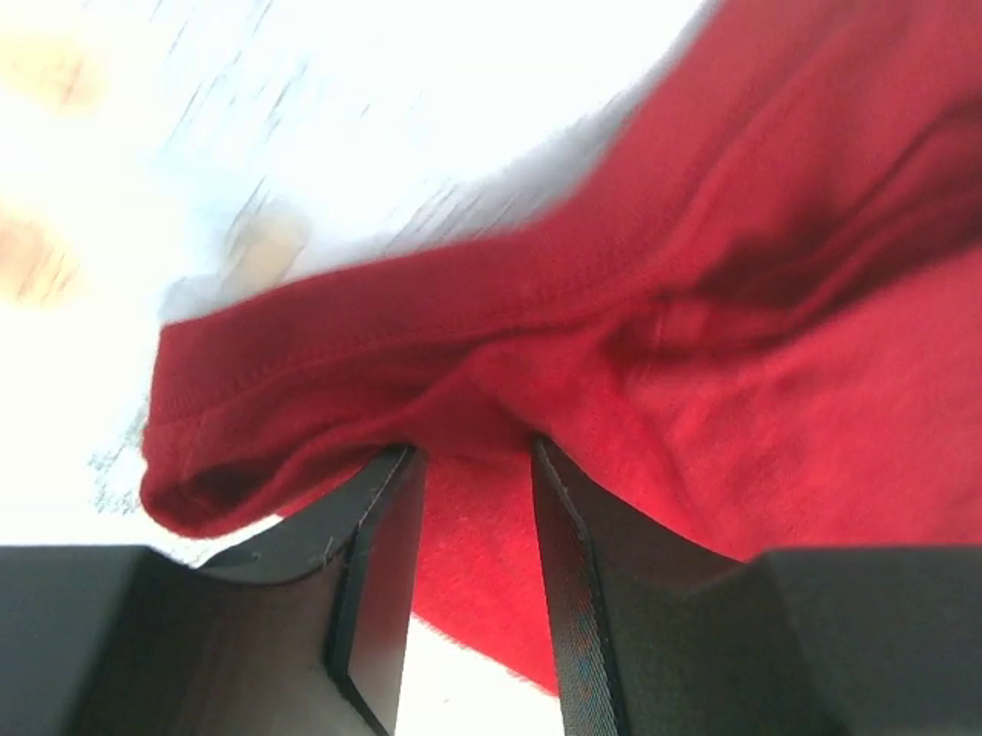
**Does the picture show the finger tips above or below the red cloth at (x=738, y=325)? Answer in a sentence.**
In the picture, the finger tips are below the red cloth at (x=738, y=325).

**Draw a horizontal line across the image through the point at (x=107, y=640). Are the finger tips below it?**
No.

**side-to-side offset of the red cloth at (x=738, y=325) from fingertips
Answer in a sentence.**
My estimate is 58 millimetres to the right.

